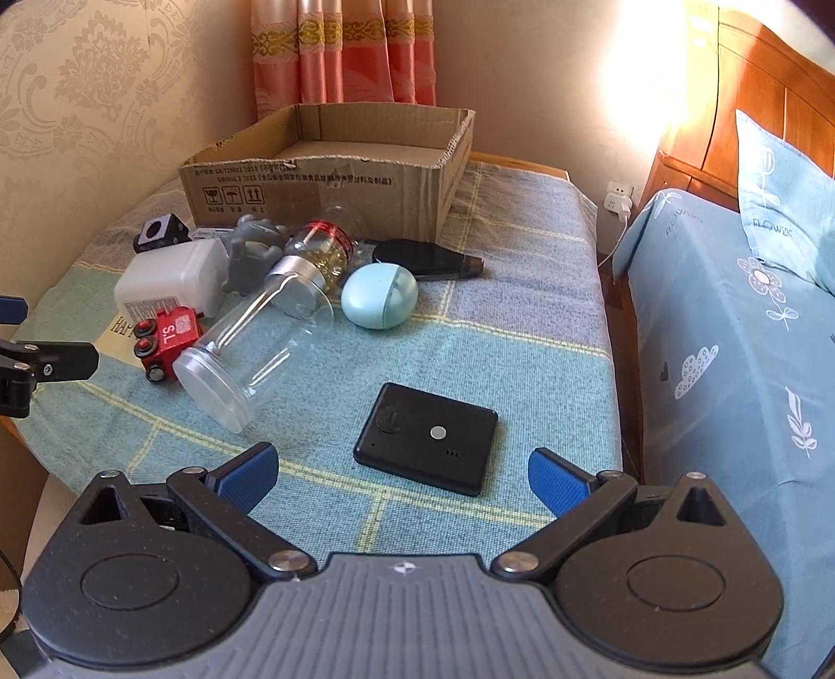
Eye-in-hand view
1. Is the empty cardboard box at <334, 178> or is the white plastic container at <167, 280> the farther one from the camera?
empty cardboard box
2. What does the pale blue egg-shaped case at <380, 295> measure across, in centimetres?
5
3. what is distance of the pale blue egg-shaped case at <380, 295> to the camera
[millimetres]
250
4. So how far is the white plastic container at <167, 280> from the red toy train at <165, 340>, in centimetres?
5
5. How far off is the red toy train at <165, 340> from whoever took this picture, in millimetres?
214
